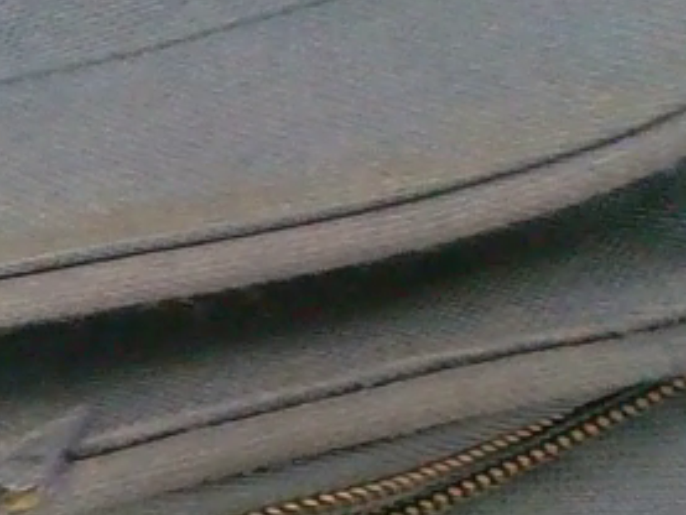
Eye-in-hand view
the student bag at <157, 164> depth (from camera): 10.2 centimeters
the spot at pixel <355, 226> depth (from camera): 10.0 centimeters
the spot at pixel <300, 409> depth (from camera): 10.1 centimeters
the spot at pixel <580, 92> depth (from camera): 10.0 centimeters
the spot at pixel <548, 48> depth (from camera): 10.1 centimeters
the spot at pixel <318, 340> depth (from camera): 10.4 centimeters
